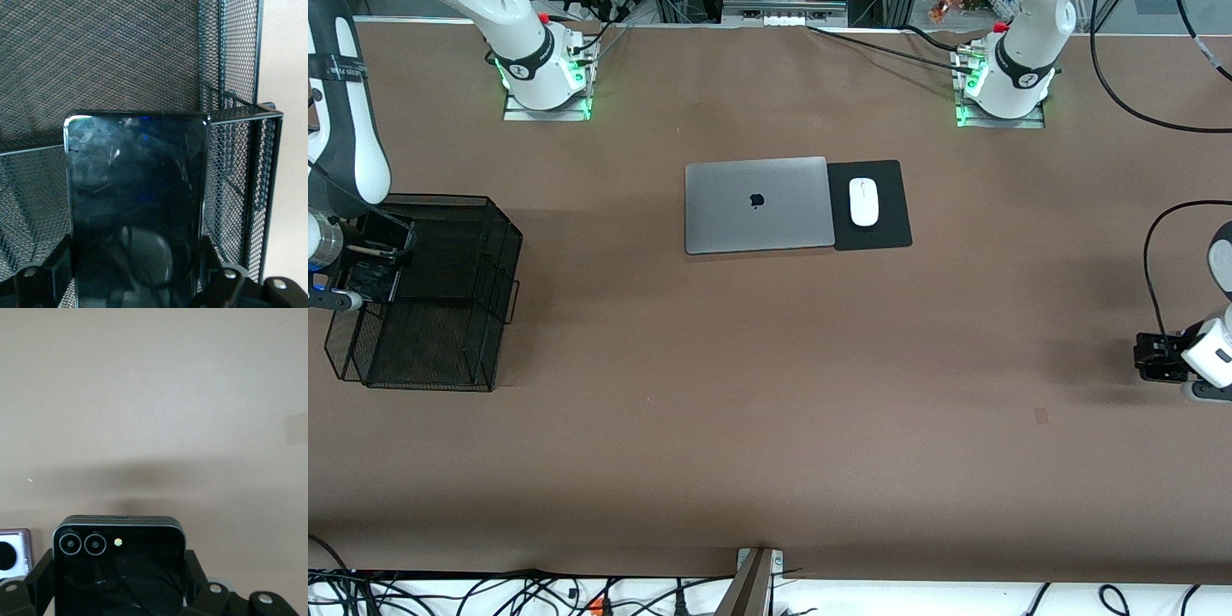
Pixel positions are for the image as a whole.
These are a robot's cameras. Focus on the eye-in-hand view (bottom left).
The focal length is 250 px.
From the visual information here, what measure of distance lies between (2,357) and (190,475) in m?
0.227

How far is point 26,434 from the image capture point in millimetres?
252

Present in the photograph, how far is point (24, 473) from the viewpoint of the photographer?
256 millimetres

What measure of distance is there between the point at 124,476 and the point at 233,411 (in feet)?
0.417

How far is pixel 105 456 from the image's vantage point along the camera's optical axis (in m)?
0.255

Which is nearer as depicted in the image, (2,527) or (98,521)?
(98,521)

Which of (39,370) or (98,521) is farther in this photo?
(39,370)

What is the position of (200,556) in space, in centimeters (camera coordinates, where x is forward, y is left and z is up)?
(26.4, -4.9, -10.0)

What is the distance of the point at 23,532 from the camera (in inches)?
9.99

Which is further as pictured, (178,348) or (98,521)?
(178,348)

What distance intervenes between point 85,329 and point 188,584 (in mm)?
242

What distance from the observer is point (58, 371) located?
0.246 meters

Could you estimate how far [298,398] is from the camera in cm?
25.0

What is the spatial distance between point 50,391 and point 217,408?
17.0 centimetres

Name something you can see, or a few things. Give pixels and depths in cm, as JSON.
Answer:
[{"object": "small black flip phone", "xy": [119, 565], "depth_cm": 12.9}]

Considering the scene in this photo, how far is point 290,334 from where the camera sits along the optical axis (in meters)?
0.244

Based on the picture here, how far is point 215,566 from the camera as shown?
265 millimetres

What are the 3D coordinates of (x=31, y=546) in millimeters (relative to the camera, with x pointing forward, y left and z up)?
(263, 135, -94)
